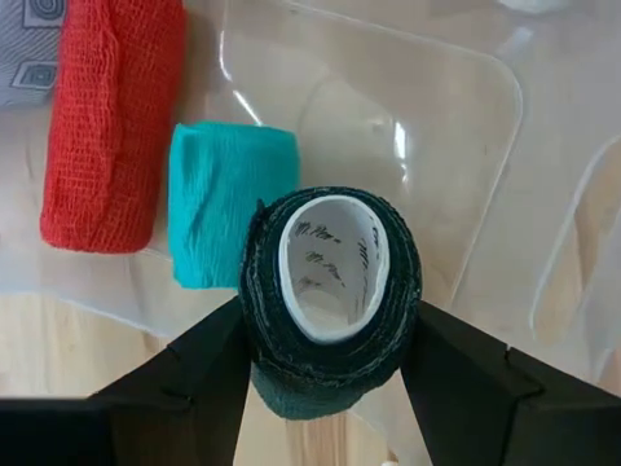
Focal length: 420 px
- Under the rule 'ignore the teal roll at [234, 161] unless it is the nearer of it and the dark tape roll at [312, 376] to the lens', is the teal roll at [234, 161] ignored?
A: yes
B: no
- A
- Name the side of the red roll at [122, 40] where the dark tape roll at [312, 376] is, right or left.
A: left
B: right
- B
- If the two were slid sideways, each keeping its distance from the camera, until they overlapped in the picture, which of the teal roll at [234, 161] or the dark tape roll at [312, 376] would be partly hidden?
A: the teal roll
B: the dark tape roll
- A
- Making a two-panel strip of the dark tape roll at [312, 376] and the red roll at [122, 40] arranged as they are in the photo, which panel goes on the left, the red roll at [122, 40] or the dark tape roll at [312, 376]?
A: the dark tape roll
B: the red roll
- B
